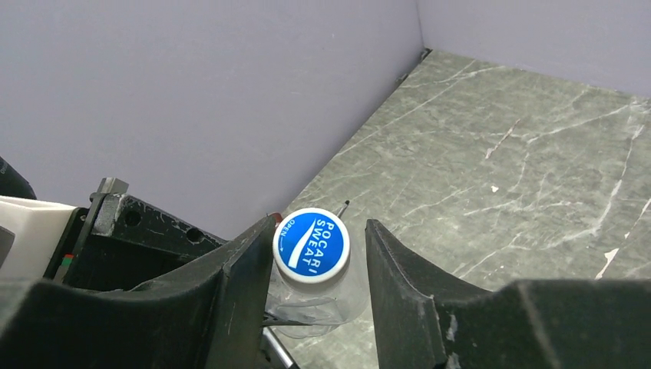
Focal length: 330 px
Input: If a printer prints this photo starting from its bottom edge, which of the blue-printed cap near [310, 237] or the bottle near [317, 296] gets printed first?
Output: the bottle
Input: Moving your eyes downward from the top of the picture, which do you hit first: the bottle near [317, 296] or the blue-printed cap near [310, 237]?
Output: the blue-printed cap
